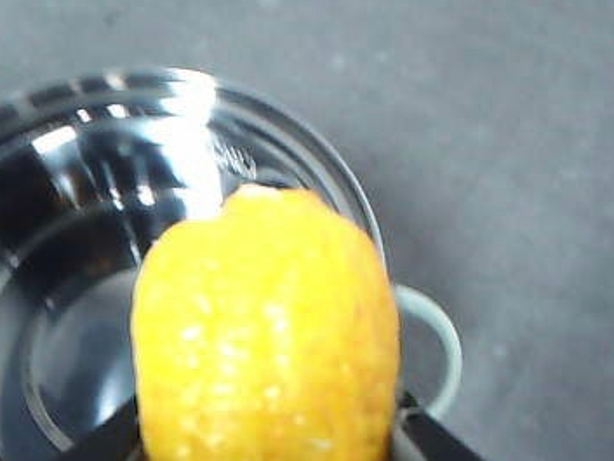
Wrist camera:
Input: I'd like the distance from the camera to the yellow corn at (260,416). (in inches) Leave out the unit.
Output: 3.7
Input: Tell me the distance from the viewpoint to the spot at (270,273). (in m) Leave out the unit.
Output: 0.101
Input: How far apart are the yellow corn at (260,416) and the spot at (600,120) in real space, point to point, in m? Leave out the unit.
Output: 0.501
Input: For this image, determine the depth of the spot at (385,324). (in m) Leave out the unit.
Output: 0.110
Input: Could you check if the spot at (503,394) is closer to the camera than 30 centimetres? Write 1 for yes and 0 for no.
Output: 0
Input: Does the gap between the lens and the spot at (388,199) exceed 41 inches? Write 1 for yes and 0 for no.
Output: 0
